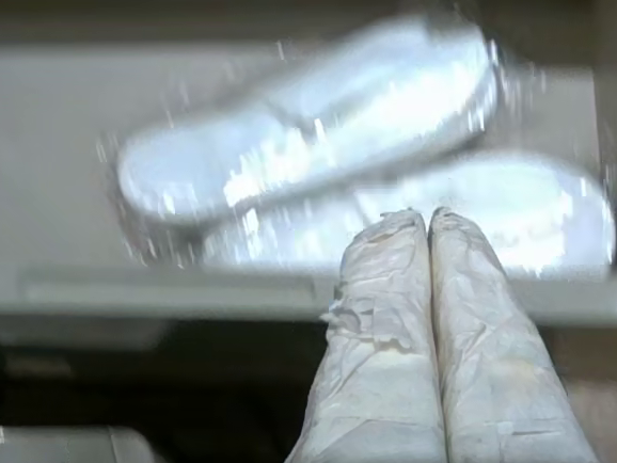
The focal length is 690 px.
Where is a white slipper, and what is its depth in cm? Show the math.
Position in the image: (389, 100)
Endpoints: (119, 174), (495, 63)
Size in pixels = √((495 - 119)² + (174 - 63)²) = 392 px
Actual size ≈ 26.6 cm
Distance = focal length · actual size / size in pixels = 690 · 26.6 / 392 = 46.8 cm
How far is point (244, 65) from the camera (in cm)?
54.0
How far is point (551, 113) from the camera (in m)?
0.514
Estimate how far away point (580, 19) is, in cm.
53.6
